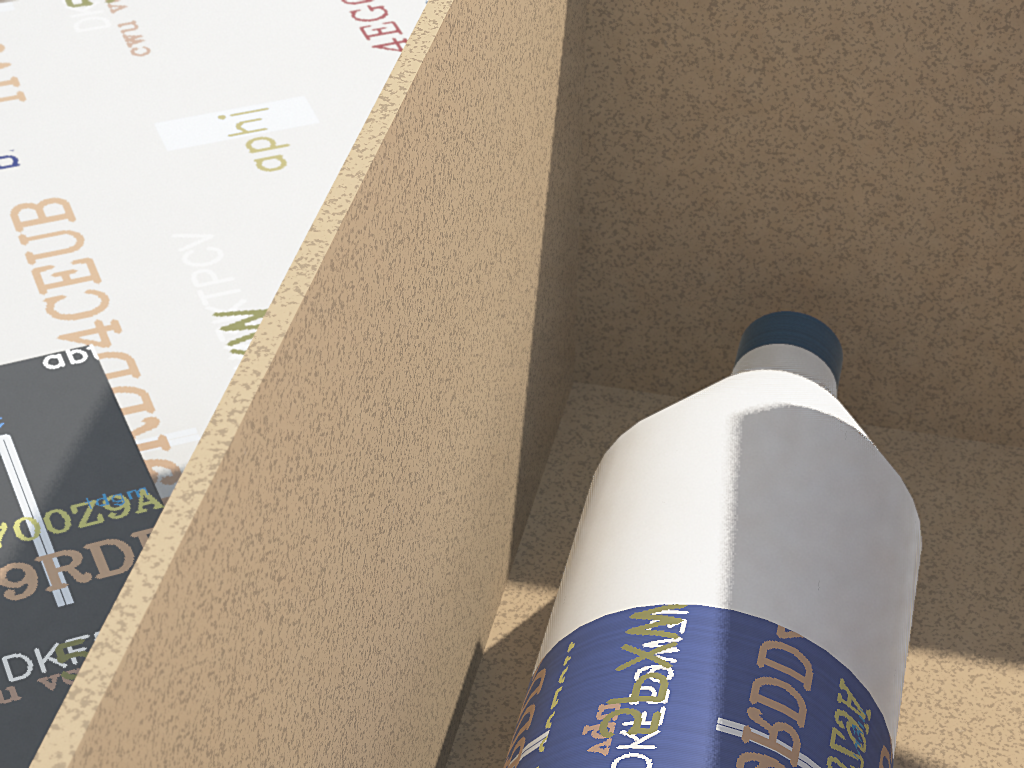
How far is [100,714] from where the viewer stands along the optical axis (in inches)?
12.95

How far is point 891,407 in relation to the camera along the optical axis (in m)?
0.717

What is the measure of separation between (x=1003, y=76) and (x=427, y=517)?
0.710 ft

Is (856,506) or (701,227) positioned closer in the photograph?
(856,506)

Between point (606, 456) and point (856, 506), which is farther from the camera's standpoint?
point (606, 456)

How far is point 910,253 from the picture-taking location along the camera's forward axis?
0.682m

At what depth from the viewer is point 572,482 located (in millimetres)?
700

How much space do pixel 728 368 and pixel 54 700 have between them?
24.2 centimetres

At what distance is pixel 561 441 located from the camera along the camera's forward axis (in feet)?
2.346

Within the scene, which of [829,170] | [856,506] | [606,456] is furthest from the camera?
[829,170]

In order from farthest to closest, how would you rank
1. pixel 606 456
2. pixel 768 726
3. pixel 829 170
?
1. pixel 829 170
2. pixel 606 456
3. pixel 768 726

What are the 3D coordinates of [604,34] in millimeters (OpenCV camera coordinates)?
(26, -98, 660)

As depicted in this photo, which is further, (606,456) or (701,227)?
(701,227)

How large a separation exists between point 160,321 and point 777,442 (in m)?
0.262

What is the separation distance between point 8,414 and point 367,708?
0.679ft

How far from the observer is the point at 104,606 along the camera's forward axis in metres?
0.607

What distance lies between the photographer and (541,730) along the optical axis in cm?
52.2

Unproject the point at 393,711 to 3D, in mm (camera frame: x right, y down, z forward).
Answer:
(-27, 74, 533)

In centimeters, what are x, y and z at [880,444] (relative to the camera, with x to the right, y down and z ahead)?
(11.2, 1.8, 71.6)

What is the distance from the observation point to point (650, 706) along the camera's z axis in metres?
0.508

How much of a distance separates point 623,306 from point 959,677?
15.6 centimetres

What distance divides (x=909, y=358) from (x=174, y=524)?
15.25 inches

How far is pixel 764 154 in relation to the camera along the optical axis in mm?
673
